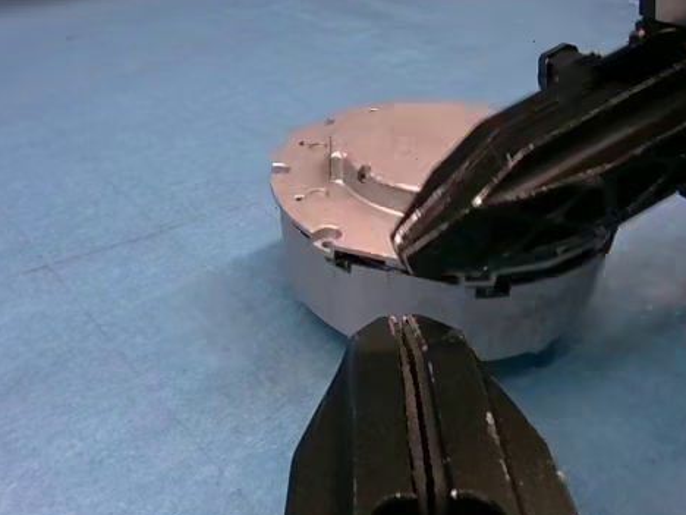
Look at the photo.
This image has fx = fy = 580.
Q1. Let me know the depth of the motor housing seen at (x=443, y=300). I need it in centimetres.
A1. 13.3 cm

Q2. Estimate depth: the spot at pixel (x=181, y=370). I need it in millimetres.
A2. 150 mm

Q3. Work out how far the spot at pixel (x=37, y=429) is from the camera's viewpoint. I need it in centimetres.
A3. 13.4 cm

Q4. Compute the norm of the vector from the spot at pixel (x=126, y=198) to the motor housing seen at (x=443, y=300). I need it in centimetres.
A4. 13.2 cm

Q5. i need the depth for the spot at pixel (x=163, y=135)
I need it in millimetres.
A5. 245 mm

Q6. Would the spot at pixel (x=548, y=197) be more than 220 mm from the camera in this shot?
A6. no

